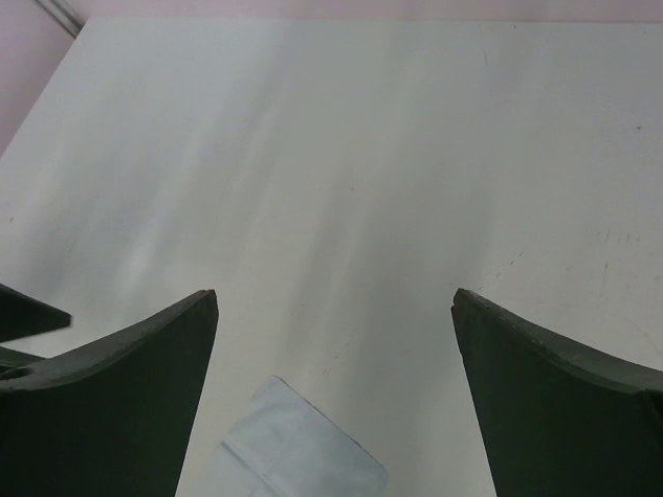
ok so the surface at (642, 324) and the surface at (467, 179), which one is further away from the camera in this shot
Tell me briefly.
the surface at (467, 179)
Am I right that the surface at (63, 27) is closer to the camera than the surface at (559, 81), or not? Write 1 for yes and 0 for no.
0
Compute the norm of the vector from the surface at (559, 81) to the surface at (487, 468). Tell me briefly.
Somewhere around 36.3 cm.
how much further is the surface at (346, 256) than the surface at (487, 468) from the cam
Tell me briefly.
by 9.9 cm
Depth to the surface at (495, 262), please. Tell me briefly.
Depth: 35.9 cm.
